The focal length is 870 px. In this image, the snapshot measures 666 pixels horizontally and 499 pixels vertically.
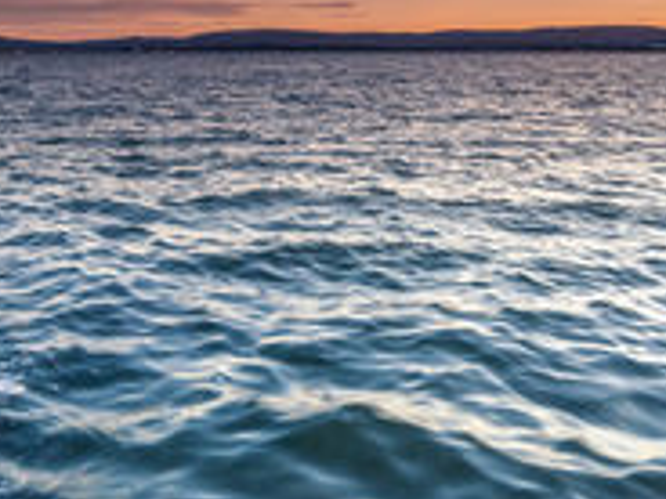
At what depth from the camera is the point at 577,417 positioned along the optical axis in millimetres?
8708

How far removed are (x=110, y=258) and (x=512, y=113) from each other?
38.2 m

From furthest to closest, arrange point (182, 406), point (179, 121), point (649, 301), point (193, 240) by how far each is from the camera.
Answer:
point (179, 121)
point (193, 240)
point (649, 301)
point (182, 406)

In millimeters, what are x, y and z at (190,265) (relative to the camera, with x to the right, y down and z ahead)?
(-2431, 255, 14175)

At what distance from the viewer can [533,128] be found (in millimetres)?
40046

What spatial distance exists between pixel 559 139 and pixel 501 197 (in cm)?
1506

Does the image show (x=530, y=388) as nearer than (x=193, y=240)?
Yes

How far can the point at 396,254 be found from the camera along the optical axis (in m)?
15.1

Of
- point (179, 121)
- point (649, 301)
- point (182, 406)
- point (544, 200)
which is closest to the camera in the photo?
point (182, 406)

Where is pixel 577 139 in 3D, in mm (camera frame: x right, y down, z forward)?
(9115, -4402, 35502)

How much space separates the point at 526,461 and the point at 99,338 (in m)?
5.26

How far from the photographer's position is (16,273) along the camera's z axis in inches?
521

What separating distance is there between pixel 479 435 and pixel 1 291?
741 cm

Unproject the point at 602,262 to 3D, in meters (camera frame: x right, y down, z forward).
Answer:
(4.23, 0.15, 15.18)

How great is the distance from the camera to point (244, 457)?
7497mm

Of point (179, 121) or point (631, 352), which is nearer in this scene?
point (631, 352)

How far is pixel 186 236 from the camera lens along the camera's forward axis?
641 inches

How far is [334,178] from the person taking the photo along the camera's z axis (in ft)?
77.8

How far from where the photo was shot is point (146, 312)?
11542 mm

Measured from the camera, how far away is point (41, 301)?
1179 centimetres

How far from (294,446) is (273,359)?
233 centimetres

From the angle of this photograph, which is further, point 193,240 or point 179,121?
point 179,121

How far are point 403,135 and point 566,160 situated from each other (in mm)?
9090
